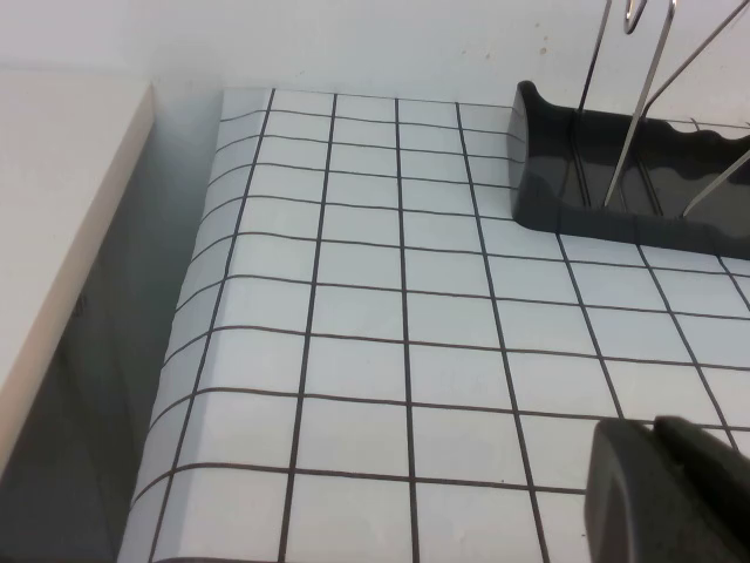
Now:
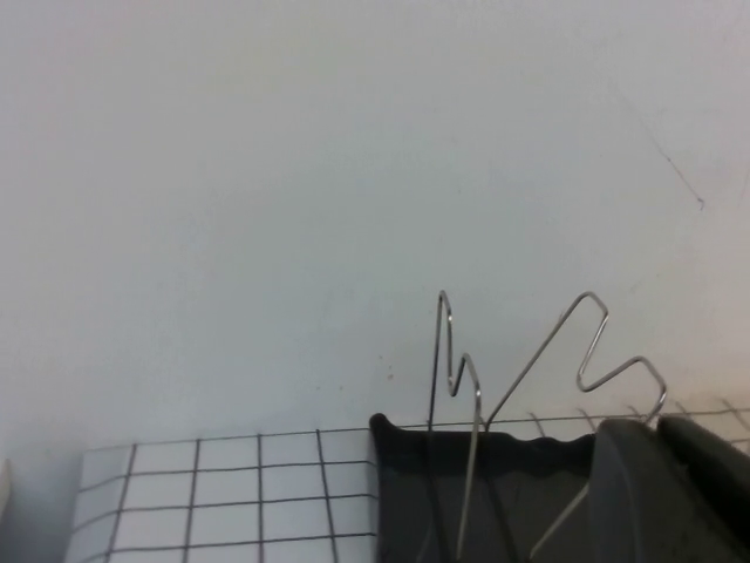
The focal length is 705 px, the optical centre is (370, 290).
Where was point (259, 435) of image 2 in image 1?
[396, 99]
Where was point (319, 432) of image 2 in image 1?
[458, 104]
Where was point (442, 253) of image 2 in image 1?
out of view
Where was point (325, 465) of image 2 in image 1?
[463, 130]
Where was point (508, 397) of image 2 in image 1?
[670, 90]
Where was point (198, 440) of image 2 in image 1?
[336, 94]
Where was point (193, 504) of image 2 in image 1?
[333, 141]
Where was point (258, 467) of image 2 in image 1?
[395, 123]
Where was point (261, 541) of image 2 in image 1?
[400, 177]
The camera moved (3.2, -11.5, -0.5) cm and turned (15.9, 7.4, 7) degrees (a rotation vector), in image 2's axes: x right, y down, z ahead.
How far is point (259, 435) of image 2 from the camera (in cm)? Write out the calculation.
In image 1: (396, 99)
Lens distortion: small
Without the rotation = (396, 99) rotated by (-15.9, -7.4, -7) degrees = (294, 302)
Shift in y = 302 - 435 = -133 px
Pixels from centre = 302 - 290 = 12 px
Depth = (focal length * move down - pixels from centre * move ahead) / shift = (705 * (-11.5) - 12 * (-0.5)) / (-133) = (-8107.5 - (-6)) / (-133) = -8101.5 / (-133) = 60.9 cm
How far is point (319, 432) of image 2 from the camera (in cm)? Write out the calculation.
In image 1: (458, 104)
Lens distortion: small
Without the rotation = (458, 104) rotated by (-15.9, -7.4, -7) degrees = (354, 301)
Shift in y = 301 - 432 = -131 px
Pixels from centre = 301 - 290 = 11 px
Depth = (focal length * move down - pixels from centre * move ahead) / shift = (705 * (-11.5) - 11 * (-0.5)) / (-131) = (-8107.5 - (-5.5)) / (-131) = -8102 / (-131) = 61.8 cm
